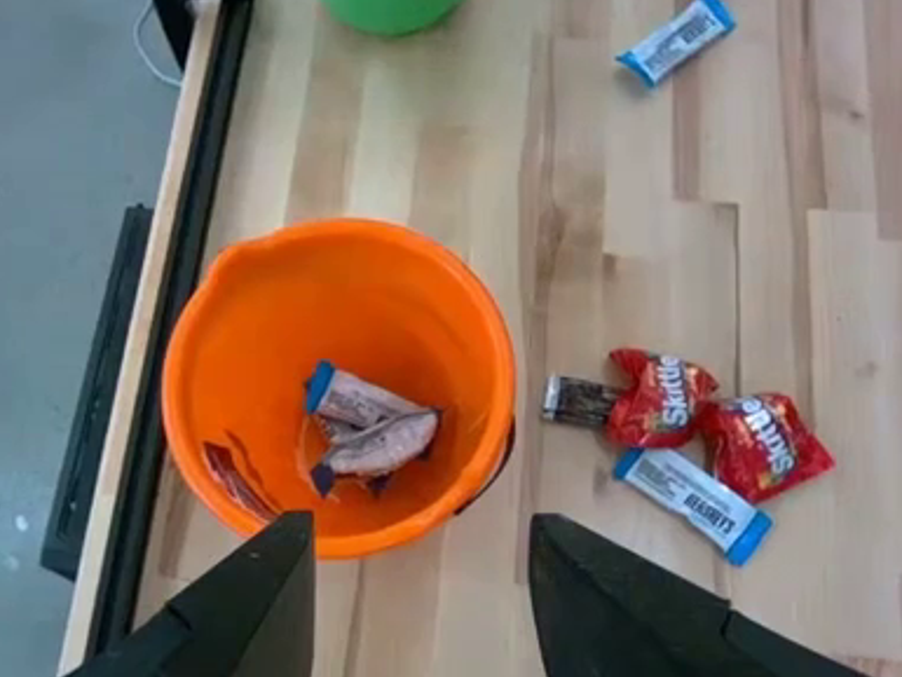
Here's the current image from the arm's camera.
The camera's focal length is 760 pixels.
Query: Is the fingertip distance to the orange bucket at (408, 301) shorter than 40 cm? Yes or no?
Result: yes
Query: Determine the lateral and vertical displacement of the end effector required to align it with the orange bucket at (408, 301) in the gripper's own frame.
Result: 1.7 cm right / 2.7 cm down
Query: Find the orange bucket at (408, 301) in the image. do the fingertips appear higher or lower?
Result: lower
